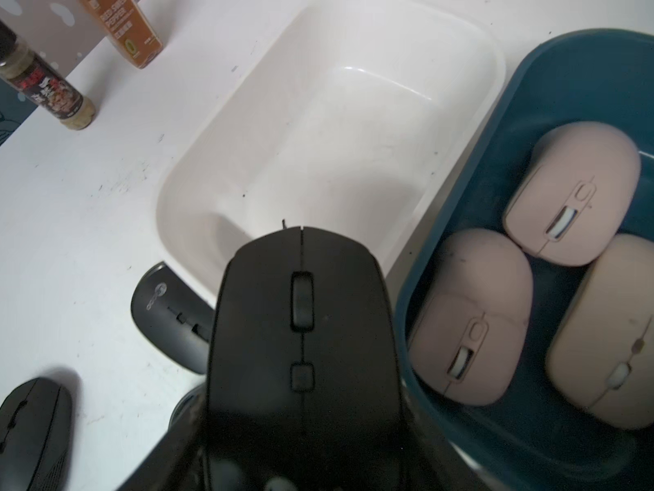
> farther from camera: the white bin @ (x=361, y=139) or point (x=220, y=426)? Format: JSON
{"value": "white bin @ (x=361, y=139)"}
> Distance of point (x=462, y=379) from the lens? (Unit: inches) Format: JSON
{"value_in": 6.6}
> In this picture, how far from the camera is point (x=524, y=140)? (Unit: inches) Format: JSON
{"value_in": 9.1}
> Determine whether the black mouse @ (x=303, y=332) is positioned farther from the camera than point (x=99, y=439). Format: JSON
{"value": false}
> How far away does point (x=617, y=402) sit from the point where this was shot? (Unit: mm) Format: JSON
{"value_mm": 168}
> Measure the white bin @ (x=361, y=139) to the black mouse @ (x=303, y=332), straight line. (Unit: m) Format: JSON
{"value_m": 0.206}
